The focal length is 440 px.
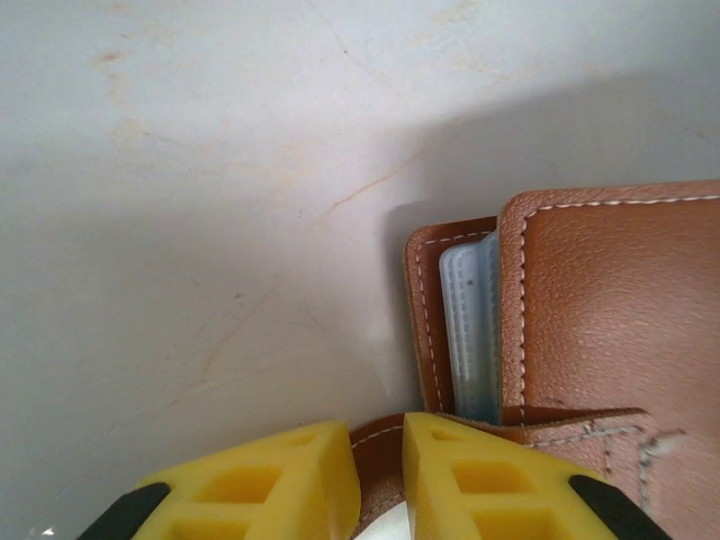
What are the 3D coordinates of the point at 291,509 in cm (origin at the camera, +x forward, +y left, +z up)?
(5.7, 0.9, -3.1)

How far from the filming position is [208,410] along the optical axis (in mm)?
78

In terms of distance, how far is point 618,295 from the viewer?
0.08 metres

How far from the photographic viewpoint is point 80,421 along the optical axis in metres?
0.07

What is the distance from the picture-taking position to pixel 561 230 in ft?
0.25

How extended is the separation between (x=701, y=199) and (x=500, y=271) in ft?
0.12

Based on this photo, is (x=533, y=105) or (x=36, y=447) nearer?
(x=36, y=447)

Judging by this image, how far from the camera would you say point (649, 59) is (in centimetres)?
10.8

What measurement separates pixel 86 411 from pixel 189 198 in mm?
38

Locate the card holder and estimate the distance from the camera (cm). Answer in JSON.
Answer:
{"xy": [609, 304], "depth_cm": 8.0}

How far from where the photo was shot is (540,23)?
0.10 m

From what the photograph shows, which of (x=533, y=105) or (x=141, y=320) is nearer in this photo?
(x=141, y=320)

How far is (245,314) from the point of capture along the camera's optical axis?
3.11 inches

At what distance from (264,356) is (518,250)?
0.05 m

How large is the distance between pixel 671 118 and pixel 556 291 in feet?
0.23

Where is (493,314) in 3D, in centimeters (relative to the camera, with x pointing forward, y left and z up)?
(8.2, -2.5, -0.8)

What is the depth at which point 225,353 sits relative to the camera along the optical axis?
0.08m
